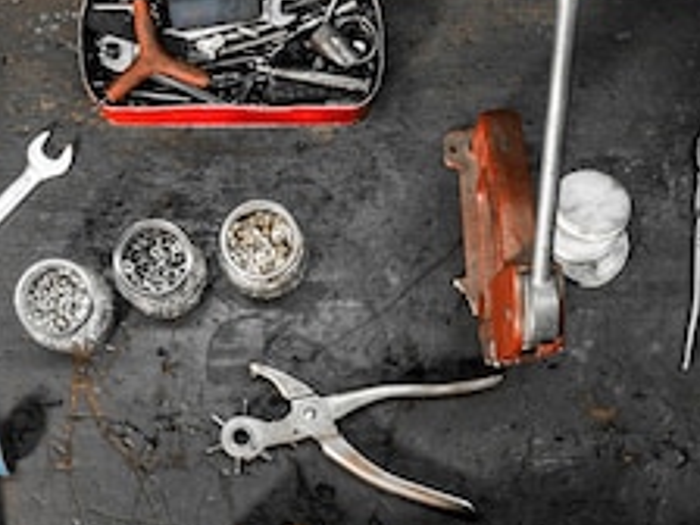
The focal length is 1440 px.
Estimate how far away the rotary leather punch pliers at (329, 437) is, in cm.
179.6
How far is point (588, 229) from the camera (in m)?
1.746
